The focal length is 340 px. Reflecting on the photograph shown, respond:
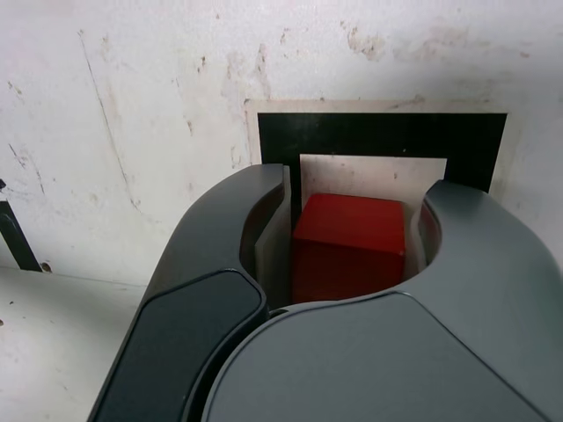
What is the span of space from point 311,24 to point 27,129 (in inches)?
6.29

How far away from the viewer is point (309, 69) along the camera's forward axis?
0.442ft

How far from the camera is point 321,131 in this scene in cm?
14.5

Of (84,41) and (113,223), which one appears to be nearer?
(84,41)

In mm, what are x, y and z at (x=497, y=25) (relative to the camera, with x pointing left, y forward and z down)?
(-73, 114, -62)

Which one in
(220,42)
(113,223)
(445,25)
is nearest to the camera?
(445,25)

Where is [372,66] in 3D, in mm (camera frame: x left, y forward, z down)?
(-35, 129, -55)

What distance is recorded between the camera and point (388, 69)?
0.419 feet

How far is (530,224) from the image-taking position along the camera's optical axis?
141 mm

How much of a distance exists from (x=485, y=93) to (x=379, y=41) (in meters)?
0.043

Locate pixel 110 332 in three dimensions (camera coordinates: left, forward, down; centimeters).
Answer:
(12.5, 25.3, 9.0)

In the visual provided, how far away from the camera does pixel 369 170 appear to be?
148 mm

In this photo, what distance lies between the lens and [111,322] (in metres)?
0.246

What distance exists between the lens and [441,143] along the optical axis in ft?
0.445

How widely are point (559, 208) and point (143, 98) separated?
0.183 metres

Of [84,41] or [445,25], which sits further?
[84,41]

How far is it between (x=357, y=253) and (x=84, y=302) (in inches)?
8.49

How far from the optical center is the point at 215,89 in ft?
0.484

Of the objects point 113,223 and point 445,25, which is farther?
point 113,223

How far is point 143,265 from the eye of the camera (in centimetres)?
21.0

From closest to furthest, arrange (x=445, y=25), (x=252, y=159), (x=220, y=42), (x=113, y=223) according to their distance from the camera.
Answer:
(x=445, y=25) < (x=220, y=42) < (x=252, y=159) < (x=113, y=223)

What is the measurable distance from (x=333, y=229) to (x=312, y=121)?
48 millimetres

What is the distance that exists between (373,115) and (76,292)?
0.748ft
